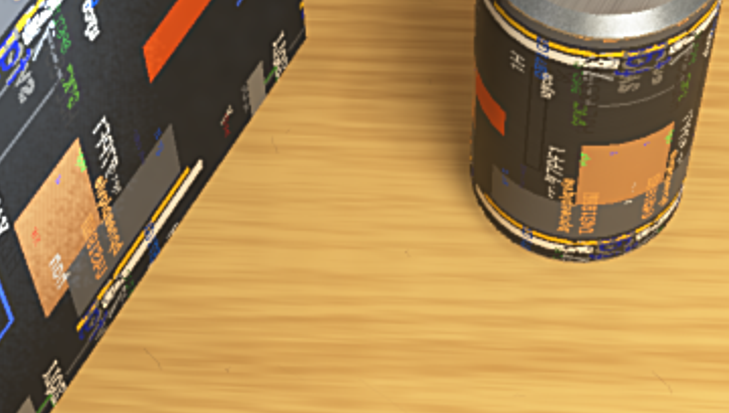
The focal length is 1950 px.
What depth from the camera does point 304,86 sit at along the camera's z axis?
2.068ft

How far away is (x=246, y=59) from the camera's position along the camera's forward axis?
0.598 m

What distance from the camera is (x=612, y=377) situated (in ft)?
1.878

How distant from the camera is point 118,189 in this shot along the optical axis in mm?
549

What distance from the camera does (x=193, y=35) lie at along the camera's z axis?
0.553 metres
